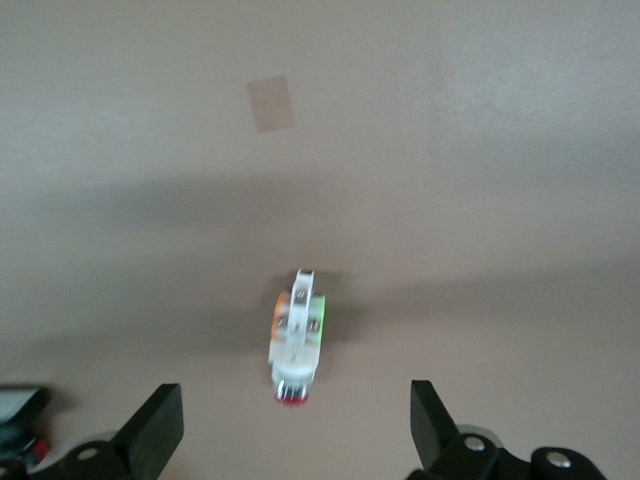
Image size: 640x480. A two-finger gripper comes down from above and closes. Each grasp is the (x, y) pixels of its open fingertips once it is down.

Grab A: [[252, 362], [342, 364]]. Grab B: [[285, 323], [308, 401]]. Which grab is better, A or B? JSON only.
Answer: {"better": "A", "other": "finger_hits_object"}

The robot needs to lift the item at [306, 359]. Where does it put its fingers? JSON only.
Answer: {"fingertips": [[258, 326], [337, 336]]}

